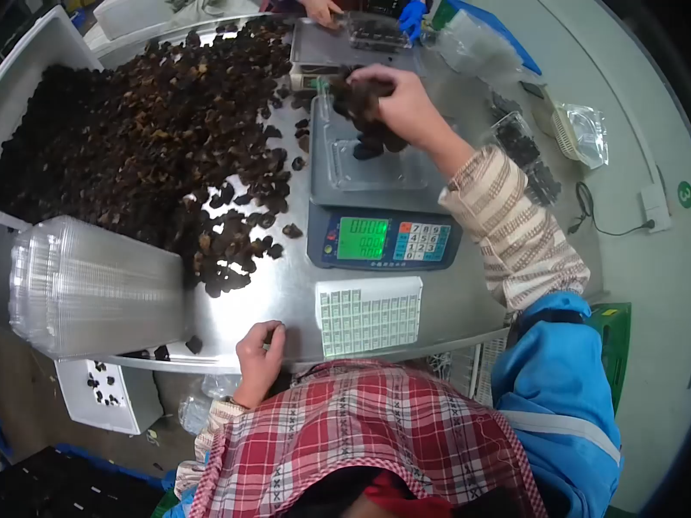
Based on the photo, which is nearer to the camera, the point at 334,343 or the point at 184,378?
the point at 334,343

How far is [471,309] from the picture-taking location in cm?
79.0

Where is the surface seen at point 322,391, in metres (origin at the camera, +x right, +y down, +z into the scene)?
(-0.022, 0.140, 0.254)

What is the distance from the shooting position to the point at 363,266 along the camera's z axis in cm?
53.4

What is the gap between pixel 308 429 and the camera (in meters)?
0.19

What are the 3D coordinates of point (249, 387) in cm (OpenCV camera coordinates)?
(-14.1, 19.5, 34.9)

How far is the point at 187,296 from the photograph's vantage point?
1.582 feet

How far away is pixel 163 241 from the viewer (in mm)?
423

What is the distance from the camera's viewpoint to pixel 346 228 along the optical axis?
0.49 metres

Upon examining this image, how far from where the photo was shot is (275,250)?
20.86 inches

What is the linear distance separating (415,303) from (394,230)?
16.2cm

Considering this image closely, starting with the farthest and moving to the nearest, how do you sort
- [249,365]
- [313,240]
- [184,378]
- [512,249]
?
[184,378], [313,240], [249,365], [512,249]

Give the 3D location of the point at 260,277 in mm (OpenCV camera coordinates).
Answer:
(-445, 97, 1348)

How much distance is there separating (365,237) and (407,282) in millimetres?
125

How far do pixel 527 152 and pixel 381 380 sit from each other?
2.773 ft

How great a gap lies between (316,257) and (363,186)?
16.3 centimetres

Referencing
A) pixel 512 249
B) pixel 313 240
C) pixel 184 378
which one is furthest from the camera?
pixel 184 378

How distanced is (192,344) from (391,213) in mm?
470

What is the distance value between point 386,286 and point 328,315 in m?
0.13

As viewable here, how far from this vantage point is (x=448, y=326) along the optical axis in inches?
31.00

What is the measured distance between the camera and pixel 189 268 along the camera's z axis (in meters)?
0.47

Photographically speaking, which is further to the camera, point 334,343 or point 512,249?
point 334,343

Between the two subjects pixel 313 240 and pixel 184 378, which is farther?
pixel 184 378
